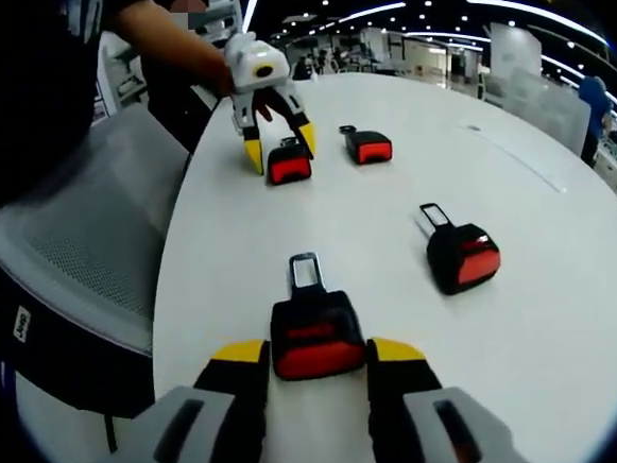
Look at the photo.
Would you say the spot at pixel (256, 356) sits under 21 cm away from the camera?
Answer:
yes
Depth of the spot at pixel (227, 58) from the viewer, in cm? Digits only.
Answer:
21.3
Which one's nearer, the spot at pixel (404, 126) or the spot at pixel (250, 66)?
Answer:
spot at pixel (250, 66)
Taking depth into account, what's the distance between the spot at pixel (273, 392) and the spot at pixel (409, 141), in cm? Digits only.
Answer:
37.4
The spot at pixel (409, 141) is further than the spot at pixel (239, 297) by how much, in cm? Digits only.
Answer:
16.2
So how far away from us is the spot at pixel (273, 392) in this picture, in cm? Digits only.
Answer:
10.7
